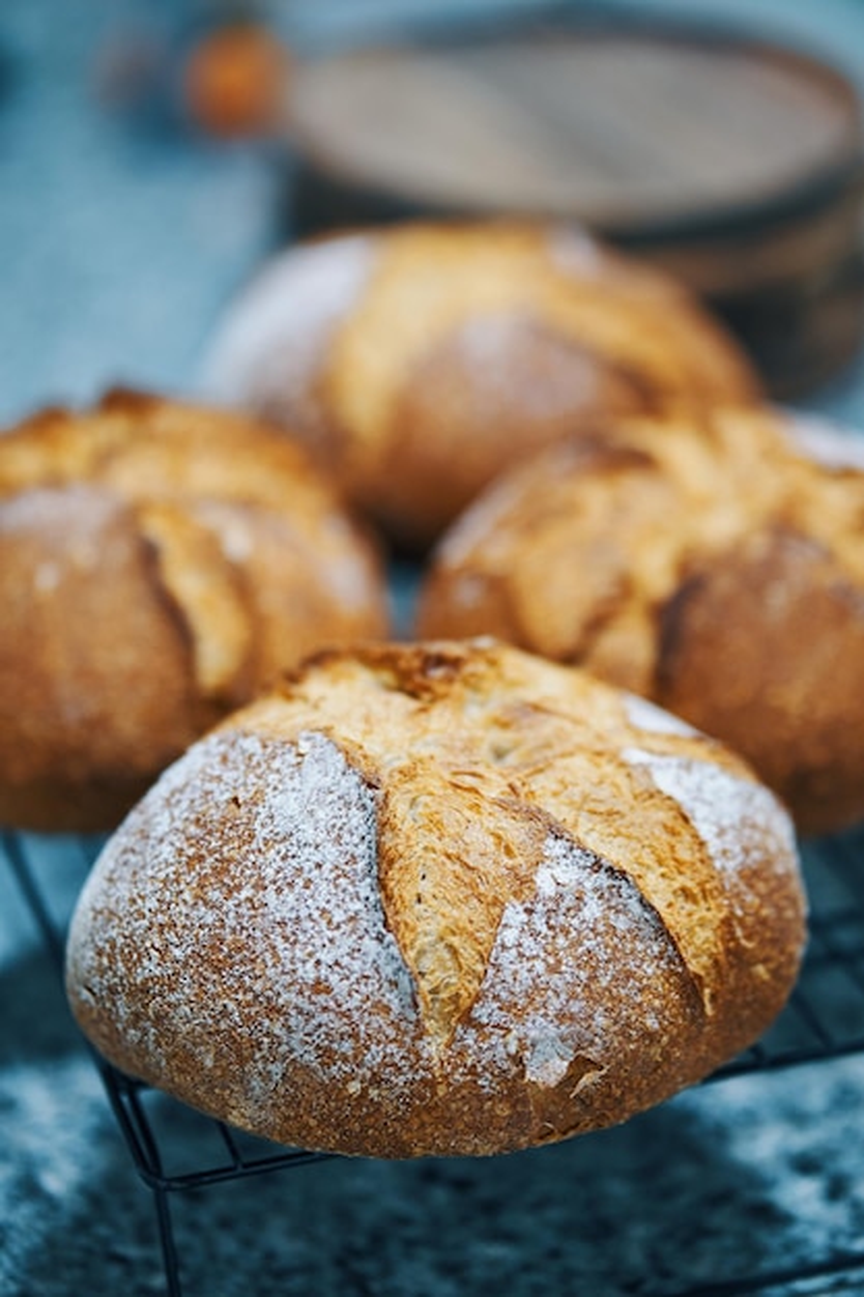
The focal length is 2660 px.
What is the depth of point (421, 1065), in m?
0.612
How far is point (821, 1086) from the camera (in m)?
0.757
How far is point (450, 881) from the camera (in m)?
0.631
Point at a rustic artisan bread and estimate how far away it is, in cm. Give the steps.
Location: (436, 908)
Edges: (69, 945), (796, 877)
Size in pixels = √((796 - 69)² + (945 - 877)²) = 730 px
True size ≈ 17.5 cm
Distance = focal length × true size / size in pixels = 2660 × 17.5 / 730 = 63.8 cm
